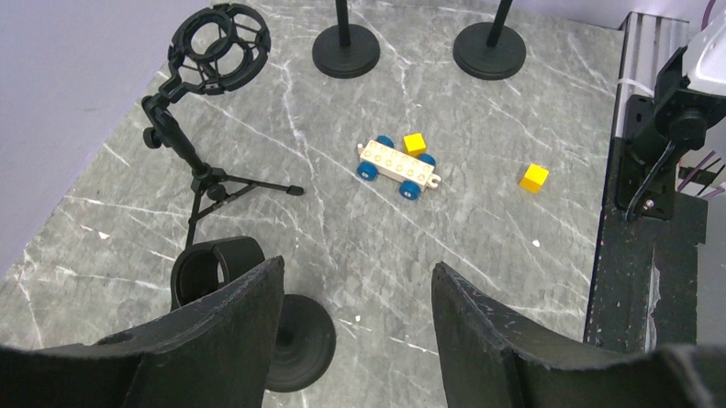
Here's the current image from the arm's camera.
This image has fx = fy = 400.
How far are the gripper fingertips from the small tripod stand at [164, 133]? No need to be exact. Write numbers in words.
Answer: Thirty-two centimetres.
